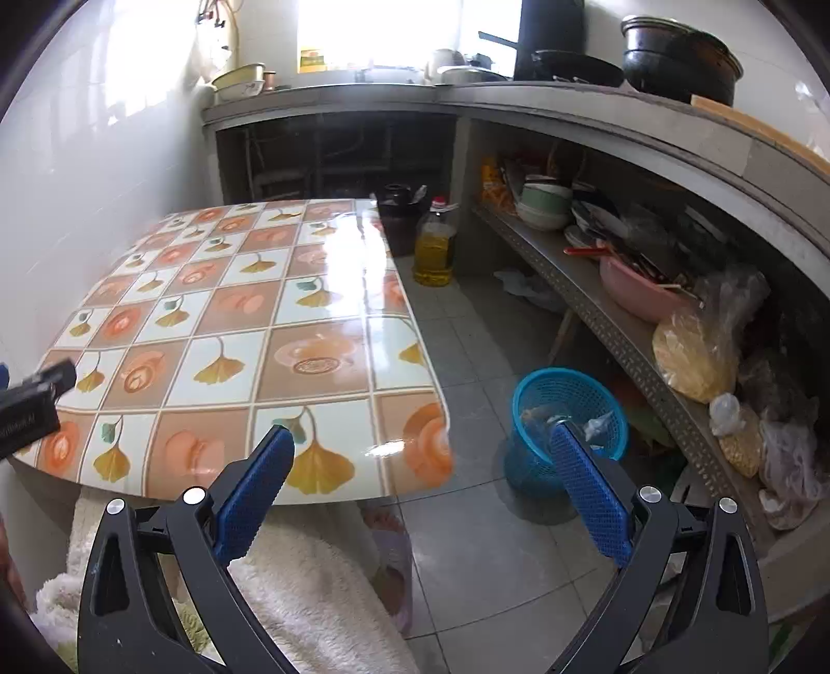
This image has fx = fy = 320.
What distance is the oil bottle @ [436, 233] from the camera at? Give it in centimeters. 115.7 cm
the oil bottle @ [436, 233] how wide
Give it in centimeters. 14.8 cm
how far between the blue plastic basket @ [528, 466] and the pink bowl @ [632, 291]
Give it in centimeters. 40.2 cm
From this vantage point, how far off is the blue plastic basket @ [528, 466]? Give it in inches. 22.2 in
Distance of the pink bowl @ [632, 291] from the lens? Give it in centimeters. 52.1 cm
